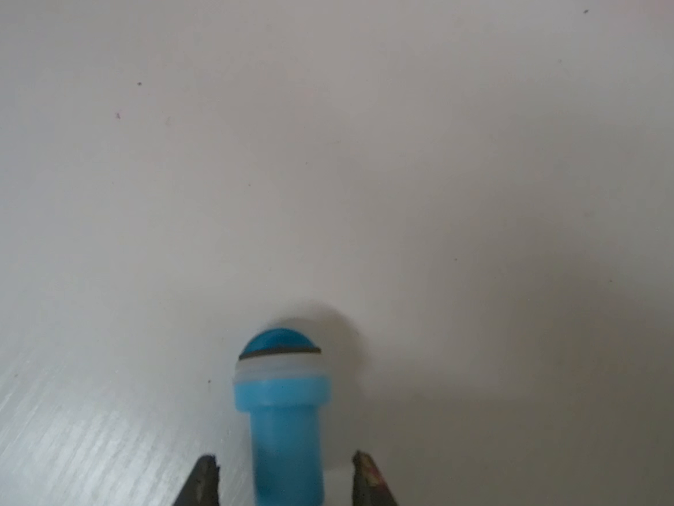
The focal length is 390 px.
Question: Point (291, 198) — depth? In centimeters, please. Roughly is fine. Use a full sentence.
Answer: Point (291, 198) is at a depth of 13 centimeters.

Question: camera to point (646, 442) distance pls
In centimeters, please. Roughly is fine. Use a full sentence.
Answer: Along the camera's viewing axis, point (646, 442) is 13 centimeters out.

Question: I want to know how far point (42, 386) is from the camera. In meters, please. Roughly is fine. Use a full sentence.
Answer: Point (42, 386) sits 0.11 meters from the camera.

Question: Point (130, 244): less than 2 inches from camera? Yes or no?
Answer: no

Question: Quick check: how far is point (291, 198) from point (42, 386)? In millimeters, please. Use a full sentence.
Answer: In the real scene, point (291, 198) and point (42, 386) are separated by 94 millimeters, point to point.

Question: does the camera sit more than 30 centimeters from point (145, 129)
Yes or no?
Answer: no

